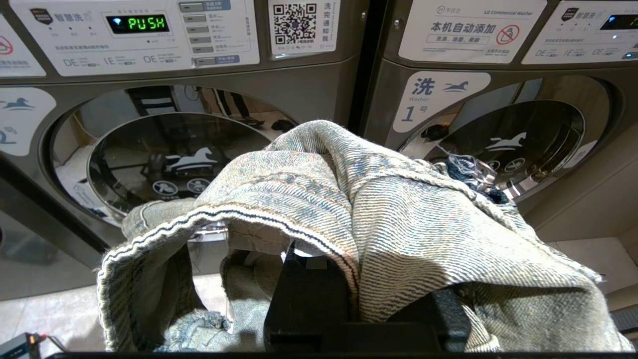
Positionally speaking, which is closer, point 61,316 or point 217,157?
point 217,157

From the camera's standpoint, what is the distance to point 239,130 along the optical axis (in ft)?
2.03

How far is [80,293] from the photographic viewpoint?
109.8cm

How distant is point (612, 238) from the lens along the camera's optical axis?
4.398ft

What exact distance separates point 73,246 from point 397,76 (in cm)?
96.0

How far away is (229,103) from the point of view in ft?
1.82

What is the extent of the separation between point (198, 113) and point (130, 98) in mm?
104

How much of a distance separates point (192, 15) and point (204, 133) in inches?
9.36

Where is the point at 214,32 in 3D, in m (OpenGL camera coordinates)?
(-0.142, 0.199, -0.437)

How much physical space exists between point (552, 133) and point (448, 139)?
263 mm

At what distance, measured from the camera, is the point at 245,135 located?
0.64 m

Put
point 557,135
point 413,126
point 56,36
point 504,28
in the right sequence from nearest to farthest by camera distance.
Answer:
point 56,36 < point 504,28 < point 413,126 < point 557,135

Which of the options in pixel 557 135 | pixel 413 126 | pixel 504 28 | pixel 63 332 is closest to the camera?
pixel 504 28

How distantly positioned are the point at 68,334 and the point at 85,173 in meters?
0.73

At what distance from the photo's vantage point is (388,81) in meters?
0.57

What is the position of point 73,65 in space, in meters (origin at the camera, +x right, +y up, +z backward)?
(-0.334, 0.156, -0.437)

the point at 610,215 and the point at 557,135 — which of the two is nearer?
the point at 557,135

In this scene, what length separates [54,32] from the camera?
40.0 cm

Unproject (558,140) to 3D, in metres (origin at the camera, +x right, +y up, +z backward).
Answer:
(0.566, 0.094, -0.767)

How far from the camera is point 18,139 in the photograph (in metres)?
0.54

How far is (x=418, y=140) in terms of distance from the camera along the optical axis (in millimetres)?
687

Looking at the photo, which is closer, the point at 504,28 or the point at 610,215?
the point at 504,28

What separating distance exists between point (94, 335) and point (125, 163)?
729 mm
